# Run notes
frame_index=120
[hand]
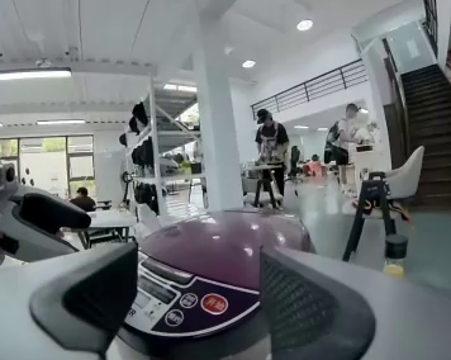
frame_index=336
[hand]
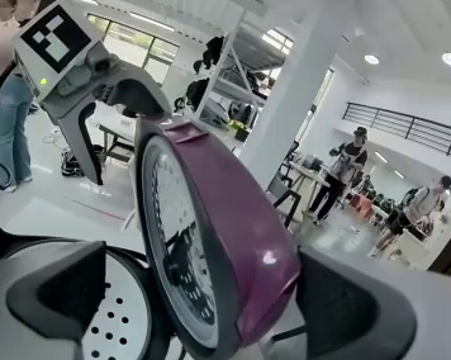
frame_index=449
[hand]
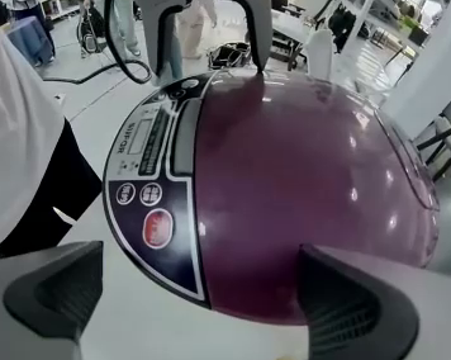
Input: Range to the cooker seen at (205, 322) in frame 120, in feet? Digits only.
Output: 0.5
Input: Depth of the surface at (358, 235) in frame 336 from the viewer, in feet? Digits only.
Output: 11.9
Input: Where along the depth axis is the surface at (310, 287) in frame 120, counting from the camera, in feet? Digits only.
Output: 0.2
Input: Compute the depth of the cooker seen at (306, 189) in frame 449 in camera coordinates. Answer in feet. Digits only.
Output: 0.4
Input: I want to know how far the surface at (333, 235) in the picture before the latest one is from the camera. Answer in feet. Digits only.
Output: 10.1
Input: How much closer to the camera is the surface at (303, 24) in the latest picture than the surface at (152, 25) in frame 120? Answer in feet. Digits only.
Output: 1.2
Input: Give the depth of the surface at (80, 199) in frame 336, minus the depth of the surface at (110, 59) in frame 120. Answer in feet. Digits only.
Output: -2.2
